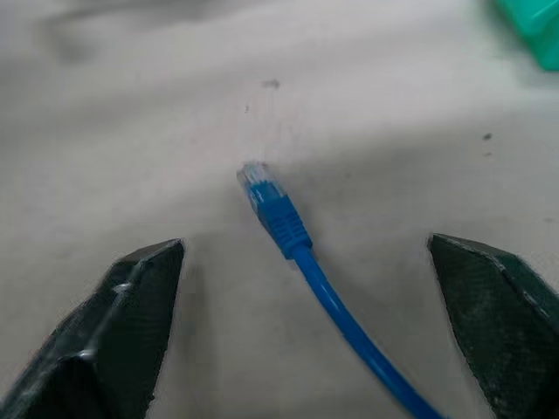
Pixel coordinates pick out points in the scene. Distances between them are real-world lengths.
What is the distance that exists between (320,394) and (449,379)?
0.033 m

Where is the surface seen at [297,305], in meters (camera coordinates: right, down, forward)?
(0.006, 0.027, 0.099)

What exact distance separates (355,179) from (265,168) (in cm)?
3.3

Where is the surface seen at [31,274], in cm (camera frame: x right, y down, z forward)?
(-7.6, 2.0, 10.6)

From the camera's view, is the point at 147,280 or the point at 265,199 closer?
the point at 147,280

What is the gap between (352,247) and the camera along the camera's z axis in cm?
10.7

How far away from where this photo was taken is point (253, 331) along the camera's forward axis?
0.095m

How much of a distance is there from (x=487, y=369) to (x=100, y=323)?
79mm

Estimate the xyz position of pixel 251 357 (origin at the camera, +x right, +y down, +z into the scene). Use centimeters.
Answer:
(-0.6, 4.0, 9.2)

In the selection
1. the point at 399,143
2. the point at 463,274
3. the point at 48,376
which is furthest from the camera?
the point at 399,143

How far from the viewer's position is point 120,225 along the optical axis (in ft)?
0.379

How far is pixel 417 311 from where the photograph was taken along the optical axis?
95 millimetres

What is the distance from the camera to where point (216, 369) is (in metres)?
0.090

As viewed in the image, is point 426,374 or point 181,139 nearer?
point 426,374

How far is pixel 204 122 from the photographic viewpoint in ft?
0.469

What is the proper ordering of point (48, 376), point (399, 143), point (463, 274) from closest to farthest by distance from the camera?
point (48, 376) → point (463, 274) → point (399, 143)

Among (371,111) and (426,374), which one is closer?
(426,374)

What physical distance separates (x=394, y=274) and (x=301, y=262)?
2.8cm

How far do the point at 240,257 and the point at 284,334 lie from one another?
0.088 ft

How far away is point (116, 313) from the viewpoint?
6.5 cm

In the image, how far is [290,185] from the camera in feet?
0.403

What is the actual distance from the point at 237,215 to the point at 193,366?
0.048 metres

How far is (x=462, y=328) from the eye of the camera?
0.081 meters
